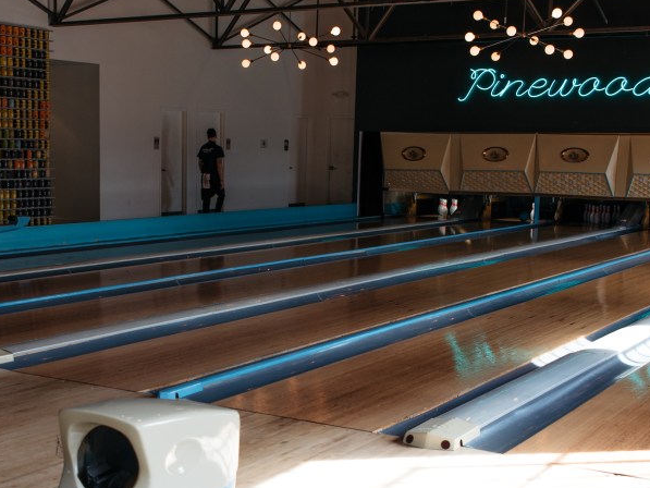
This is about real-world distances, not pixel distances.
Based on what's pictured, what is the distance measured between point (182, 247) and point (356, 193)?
5571 millimetres

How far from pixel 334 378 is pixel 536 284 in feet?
13.9

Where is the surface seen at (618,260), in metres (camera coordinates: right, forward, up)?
(2.96, 11.61, -0.19)

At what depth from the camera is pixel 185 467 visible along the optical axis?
8.66 feet

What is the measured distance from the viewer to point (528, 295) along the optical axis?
904 centimetres

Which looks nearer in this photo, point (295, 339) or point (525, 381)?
point (525, 381)

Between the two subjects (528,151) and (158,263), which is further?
(528,151)

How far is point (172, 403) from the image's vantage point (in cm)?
279

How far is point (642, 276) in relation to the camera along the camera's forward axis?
1041 cm

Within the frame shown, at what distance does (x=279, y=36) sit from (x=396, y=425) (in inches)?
491

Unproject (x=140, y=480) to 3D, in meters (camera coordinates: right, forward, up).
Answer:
(-0.42, 2.52, -0.55)

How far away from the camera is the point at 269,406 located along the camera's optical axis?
499 cm

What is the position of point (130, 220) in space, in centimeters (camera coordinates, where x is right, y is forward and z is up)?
(-219, 1247, 26)

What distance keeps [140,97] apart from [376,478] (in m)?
11.2

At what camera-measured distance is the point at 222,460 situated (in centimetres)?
278

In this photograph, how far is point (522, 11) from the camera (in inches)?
586

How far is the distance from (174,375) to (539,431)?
1.83 meters

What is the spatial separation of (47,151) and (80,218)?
1389 millimetres

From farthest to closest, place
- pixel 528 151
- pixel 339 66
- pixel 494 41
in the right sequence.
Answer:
pixel 339 66
pixel 528 151
pixel 494 41

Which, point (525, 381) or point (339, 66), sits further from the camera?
point (339, 66)

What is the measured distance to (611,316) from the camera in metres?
7.90

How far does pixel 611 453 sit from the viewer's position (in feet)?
14.5

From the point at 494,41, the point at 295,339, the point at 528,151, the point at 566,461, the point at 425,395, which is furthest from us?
the point at 528,151
